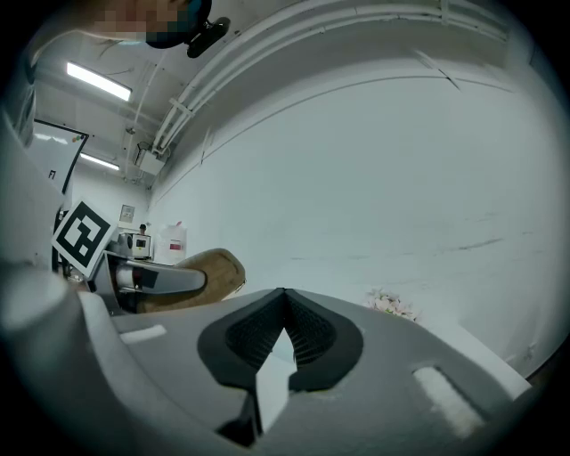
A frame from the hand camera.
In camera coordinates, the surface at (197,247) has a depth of 41.9 inches.
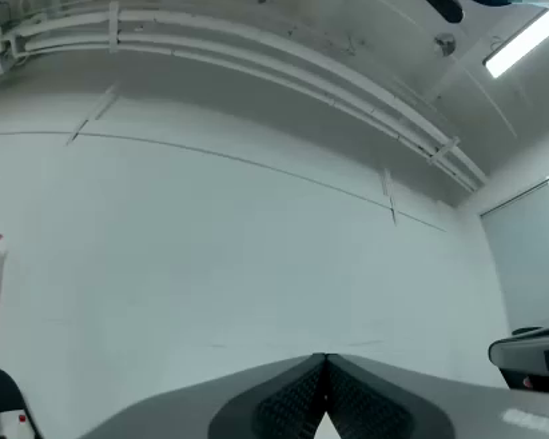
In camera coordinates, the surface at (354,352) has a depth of 34.4 inches.
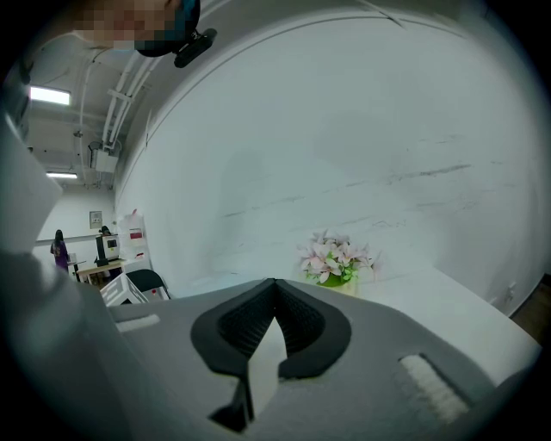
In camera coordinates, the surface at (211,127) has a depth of 21.7 inches.
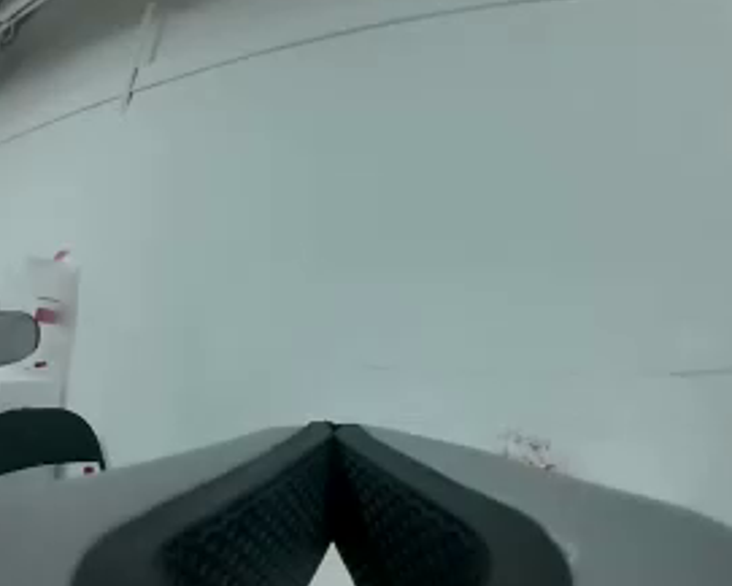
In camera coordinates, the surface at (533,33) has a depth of 38.6 inches.
